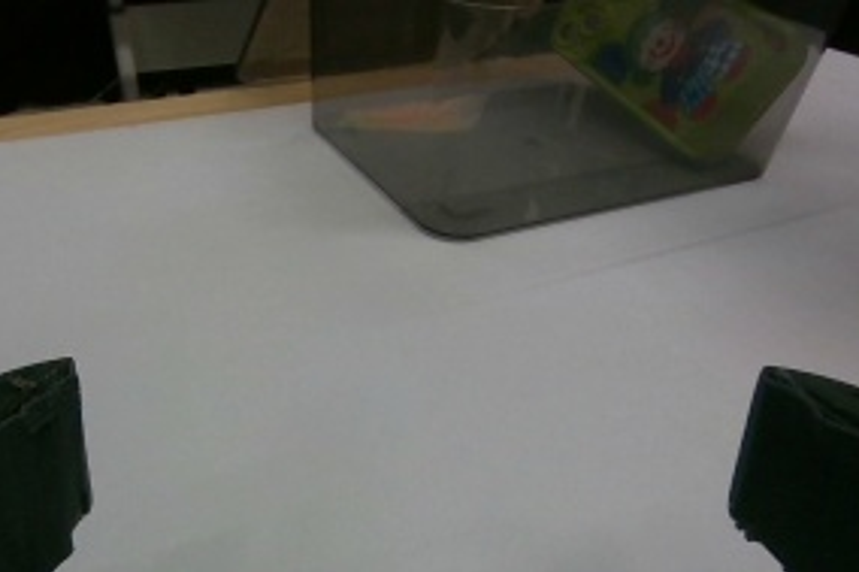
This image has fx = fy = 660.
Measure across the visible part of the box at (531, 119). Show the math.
Actual span ≈ 25.3 cm
Edge pixels: (316, 119), (787, 119)
Apparent span = 787 - 316 = 471 px
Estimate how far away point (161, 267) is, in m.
0.279
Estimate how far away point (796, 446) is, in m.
0.077
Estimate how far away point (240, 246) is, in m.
0.293
